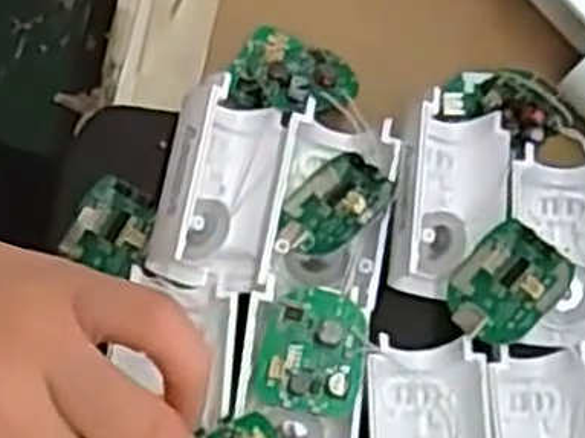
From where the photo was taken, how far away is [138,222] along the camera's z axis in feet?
1.026

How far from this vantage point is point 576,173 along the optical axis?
326 millimetres

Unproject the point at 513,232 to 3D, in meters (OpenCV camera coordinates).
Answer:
(0.064, 0.004, 0.303)

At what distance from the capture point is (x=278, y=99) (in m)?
0.326

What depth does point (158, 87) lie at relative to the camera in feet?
1.118

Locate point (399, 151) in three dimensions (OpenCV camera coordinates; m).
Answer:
(0.032, -0.020, 0.312)

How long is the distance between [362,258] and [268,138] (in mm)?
50

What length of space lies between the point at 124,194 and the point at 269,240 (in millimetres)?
47

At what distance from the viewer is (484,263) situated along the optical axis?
0.303 m

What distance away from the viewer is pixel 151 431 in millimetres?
237

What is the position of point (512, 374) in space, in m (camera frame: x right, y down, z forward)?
(0.065, 0.046, 0.313)

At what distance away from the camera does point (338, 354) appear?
294mm

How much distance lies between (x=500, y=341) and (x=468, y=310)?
0.012 meters

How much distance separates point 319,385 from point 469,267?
0.056 m

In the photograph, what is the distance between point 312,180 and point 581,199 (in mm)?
86

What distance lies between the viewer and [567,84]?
334mm

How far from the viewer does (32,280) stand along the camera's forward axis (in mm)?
252
